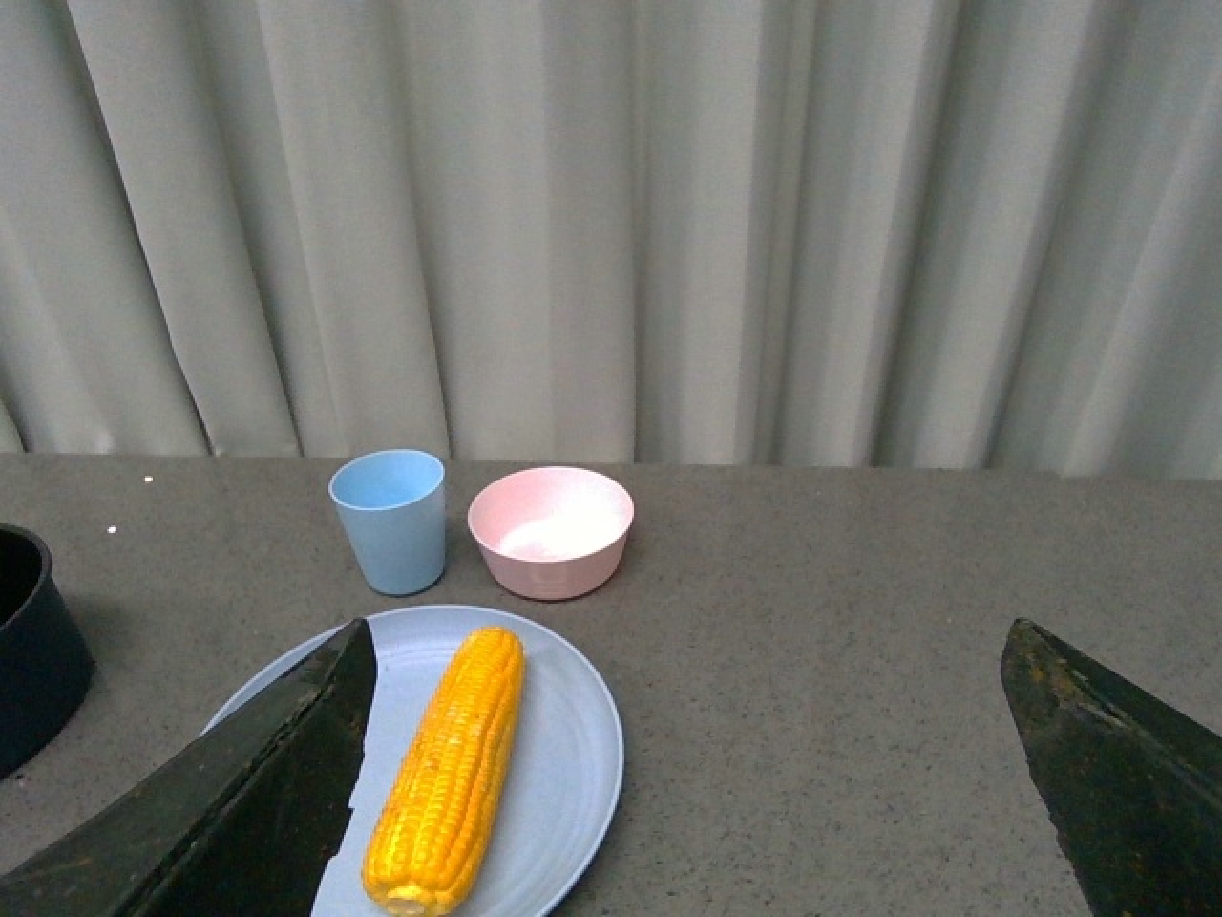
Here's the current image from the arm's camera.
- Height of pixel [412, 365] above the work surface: 9.6 cm
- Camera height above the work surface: 35.3 cm
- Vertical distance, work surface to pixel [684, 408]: 4.8 cm
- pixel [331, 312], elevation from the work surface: 14.7 cm
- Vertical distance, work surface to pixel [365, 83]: 31.7 cm
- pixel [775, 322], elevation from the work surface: 12.2 cm
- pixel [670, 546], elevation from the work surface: 0.0 cm
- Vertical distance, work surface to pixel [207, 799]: 29.2 cm
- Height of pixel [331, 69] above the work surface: 32.7 cm
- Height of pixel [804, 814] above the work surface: 0.0 cm
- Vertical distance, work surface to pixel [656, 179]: 24.4 cm
